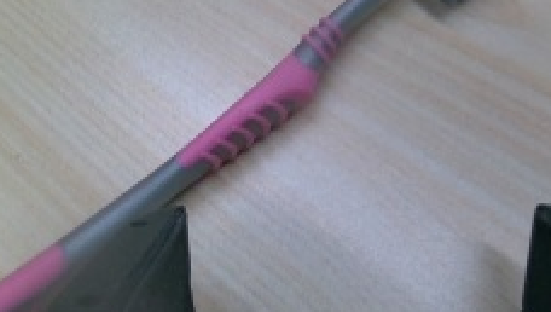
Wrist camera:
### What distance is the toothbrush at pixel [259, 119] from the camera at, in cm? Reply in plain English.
Measured from the camera, the toothbrush at pixel [259, 119] is 12.3 cm away.

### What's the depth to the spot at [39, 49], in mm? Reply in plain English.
From the viewpoint of this photo, the spot at [39, 49] is 151 mm away.

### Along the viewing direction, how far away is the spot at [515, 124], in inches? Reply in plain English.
From the viewpoint of this photo, the spot at [515, 124] is 4.9 in away.

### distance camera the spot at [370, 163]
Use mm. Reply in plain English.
The spot at [370, 163] is at a depth of 126 mm.

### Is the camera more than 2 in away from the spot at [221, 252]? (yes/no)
Yes.

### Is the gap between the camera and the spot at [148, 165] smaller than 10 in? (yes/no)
Yes.

